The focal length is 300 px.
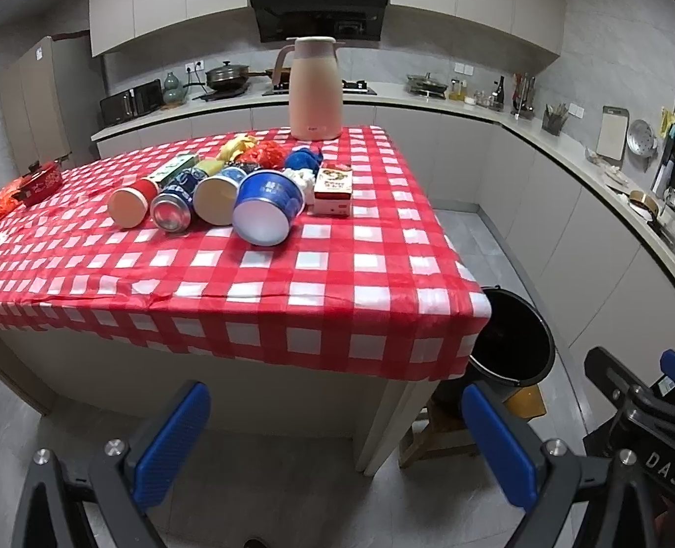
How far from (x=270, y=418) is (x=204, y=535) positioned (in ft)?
1.678

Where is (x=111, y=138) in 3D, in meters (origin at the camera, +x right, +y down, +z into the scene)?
(-1.700, -1.076, 1.633)

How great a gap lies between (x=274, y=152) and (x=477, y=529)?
1257 mm

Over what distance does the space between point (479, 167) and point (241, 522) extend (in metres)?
2.425

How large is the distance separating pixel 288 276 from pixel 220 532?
3.162 ft

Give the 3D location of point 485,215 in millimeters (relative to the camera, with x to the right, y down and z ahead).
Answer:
(1112, -455, 2048)

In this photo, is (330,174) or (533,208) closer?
(330,174)

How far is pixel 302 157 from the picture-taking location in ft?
1.520

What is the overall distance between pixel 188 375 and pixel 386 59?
240.0 cm

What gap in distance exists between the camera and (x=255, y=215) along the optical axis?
31.2 cm

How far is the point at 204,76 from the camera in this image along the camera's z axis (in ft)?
6.172

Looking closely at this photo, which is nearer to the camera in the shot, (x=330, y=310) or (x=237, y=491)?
(x=330, y=310)

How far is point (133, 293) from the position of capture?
28.0 cm

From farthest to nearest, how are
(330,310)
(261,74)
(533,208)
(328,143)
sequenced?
(261,74) → (533,208) → (328,143) → (330,310)

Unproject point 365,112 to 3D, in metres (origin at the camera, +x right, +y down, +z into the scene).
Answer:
(0.175, -1.025, 1.698)

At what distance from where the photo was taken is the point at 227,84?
5.635 ft

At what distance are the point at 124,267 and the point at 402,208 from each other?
0.396m

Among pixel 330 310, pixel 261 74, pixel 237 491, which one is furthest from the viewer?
pixel 261 74

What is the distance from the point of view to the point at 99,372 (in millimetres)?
707

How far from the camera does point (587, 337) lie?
993mm

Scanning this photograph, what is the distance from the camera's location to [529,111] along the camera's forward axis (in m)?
1.870

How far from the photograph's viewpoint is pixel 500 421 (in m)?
0.077
